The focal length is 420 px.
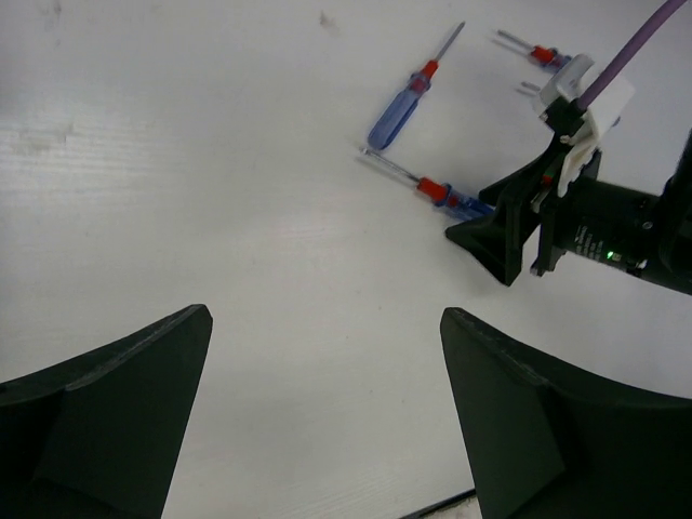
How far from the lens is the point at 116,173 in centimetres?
28.1

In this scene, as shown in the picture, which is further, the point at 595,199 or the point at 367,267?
the point at 367,267

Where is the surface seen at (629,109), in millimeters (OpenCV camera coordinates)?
(367, -199, 532)

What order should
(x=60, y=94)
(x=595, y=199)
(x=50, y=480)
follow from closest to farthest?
(x=50, y=480)
(x=60, y=94)
(x=595, y=199)

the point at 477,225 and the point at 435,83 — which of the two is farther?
the point at 435,83

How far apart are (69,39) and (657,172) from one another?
665 millimetres

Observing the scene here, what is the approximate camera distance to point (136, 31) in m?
0.286

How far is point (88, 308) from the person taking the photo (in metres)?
0.274

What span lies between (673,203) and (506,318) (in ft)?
0.688

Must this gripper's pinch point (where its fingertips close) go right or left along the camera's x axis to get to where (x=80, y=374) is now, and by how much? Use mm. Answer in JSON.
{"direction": "left", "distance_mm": 47}

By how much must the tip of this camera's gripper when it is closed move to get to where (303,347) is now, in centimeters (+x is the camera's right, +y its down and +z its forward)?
(-2.5, 4.9, 19.0)

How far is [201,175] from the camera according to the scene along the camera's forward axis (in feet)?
1.002

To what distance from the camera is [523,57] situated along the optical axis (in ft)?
1.473

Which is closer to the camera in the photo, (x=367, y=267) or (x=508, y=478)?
(x=508, y=478)

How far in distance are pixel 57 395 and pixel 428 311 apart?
34.8 cm

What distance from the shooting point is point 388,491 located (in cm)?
37.5

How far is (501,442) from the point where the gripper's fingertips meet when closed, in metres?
0.072

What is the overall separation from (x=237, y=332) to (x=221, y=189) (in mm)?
107

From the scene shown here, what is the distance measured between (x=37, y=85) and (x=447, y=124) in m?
0.325

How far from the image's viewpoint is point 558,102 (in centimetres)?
24.7

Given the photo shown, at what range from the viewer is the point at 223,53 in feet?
1.023

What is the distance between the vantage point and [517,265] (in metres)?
0.341

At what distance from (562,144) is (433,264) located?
0.151m

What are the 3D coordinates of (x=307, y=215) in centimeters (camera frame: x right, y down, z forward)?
(-2.7, -4.0, 34.1)

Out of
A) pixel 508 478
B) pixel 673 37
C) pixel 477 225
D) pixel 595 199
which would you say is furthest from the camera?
pixel 673 37

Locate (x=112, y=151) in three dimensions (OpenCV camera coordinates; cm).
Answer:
(-15.3, -7.6, 28.0)

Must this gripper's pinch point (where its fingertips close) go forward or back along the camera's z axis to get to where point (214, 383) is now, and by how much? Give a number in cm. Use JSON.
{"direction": "forward", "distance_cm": 16.0}
